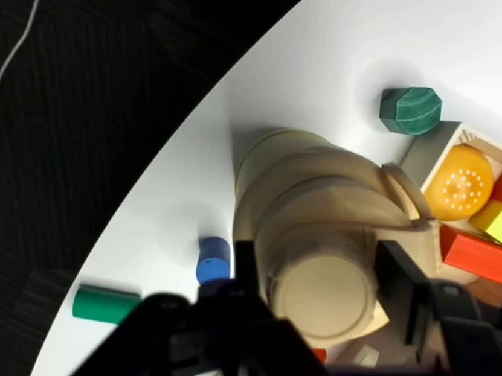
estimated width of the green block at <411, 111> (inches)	2
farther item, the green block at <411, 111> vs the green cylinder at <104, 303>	green cylinder
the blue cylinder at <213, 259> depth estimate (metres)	0.37
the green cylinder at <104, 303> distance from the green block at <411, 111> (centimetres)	32
